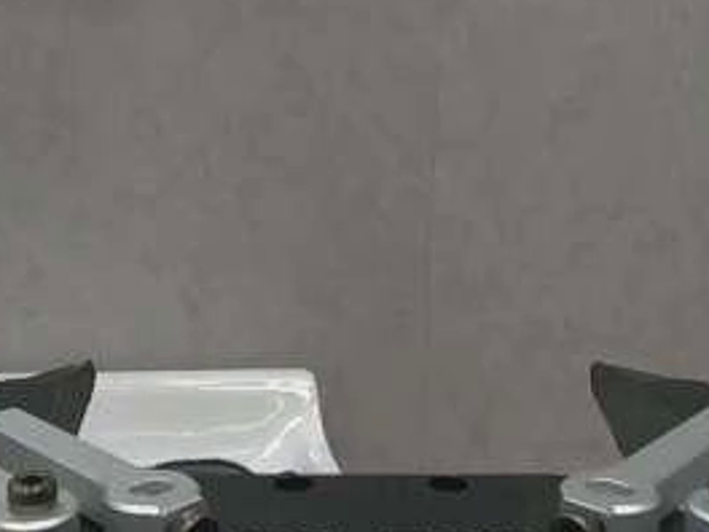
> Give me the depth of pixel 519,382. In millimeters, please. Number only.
741
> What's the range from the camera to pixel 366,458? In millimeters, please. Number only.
725
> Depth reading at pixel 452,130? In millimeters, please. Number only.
693
